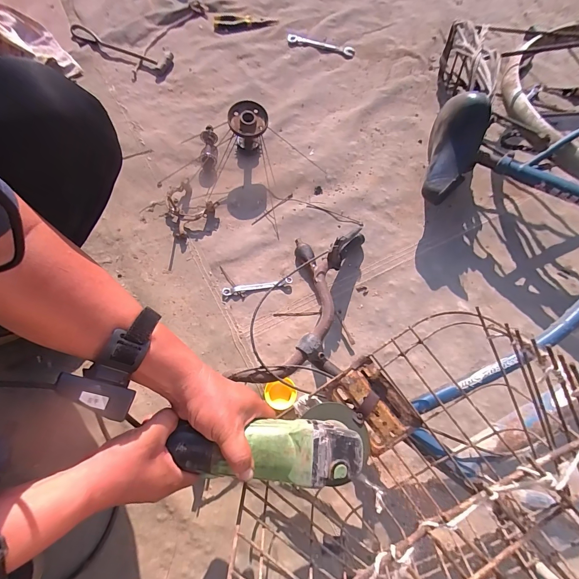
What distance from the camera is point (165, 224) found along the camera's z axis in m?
0.67

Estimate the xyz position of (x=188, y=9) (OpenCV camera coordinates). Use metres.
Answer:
(-0.317, -0.871, 0.984)

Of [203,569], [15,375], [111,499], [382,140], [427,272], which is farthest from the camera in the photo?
[382,140]

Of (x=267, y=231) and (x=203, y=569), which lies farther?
(x=267, y=231)

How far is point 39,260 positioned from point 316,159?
0.64 metres

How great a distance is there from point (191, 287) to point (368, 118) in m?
0.61

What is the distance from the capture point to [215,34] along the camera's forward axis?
37.63 inches

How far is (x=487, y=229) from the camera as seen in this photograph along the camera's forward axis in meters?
0.71

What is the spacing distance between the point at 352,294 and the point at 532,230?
1.470 feet

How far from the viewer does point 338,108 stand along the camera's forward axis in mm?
826

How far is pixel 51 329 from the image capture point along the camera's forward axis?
27.4cm

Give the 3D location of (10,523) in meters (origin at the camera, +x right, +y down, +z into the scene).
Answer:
(-0.218, 0.183, 0.232)

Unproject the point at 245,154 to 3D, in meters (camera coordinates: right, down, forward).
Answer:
(-0.108, -0.329, 0.767)

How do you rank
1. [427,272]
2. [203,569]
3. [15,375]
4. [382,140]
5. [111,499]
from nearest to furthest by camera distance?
[111,499] < [203,569] < [15,375] < [427,272] < [382,140]

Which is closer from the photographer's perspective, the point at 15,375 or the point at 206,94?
the point at 15,375

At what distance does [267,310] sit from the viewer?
1.996 feet

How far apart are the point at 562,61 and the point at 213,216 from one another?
3.474 feet

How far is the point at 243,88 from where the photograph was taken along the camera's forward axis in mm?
863

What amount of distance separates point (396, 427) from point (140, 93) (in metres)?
0.98

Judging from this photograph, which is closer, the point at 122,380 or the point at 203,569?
the point at 122,380

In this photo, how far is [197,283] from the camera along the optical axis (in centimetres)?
62.2

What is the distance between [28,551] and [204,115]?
87.2 cm

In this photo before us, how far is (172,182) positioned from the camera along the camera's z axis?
715 mm
